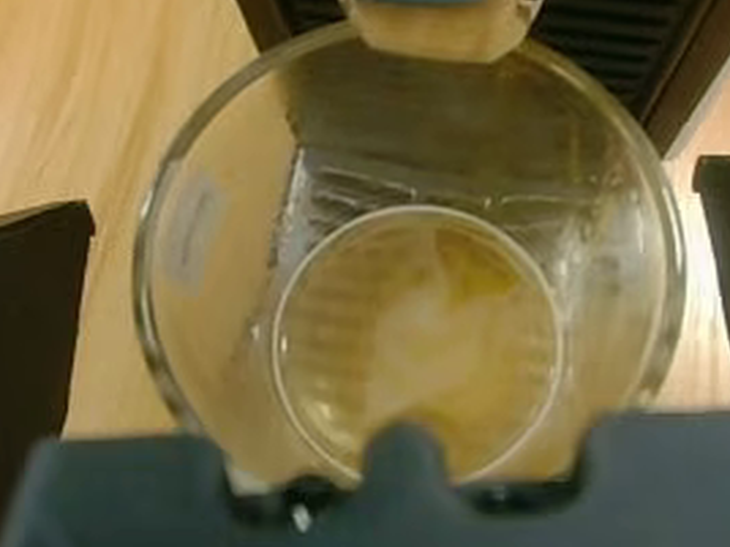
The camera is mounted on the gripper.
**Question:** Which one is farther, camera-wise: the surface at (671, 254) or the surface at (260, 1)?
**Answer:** The surface at (260, 1)

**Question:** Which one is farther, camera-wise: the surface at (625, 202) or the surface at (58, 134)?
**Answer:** The surface at (58, 134)

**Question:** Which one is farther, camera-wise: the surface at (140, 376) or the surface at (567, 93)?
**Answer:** The surface at (140, 376)

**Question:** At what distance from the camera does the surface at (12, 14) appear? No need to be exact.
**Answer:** 252 millimetres

